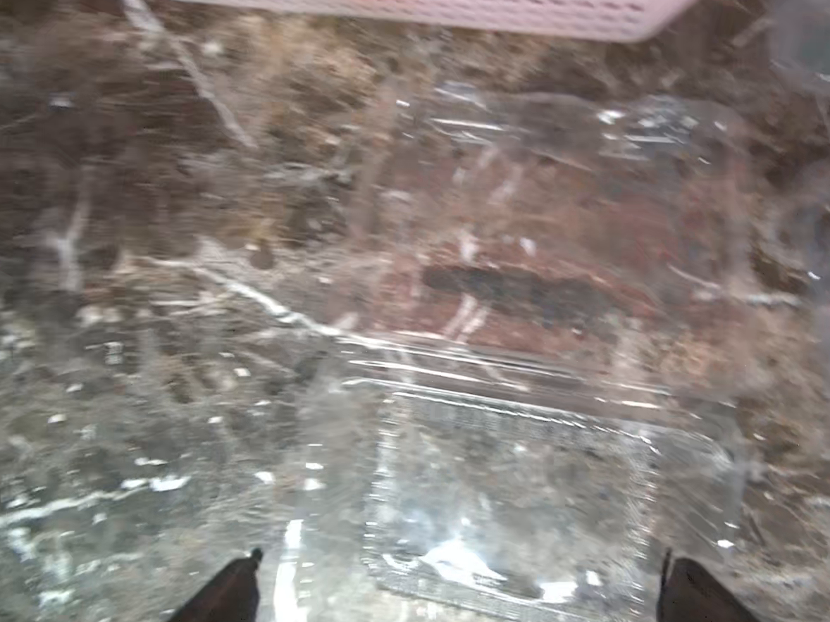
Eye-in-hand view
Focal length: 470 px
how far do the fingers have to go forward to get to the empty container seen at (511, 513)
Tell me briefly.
Around 11.0 cm forward.
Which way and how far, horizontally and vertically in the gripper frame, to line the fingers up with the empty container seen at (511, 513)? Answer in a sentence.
Move 2.6 cm to the right and 10.5 cm down.
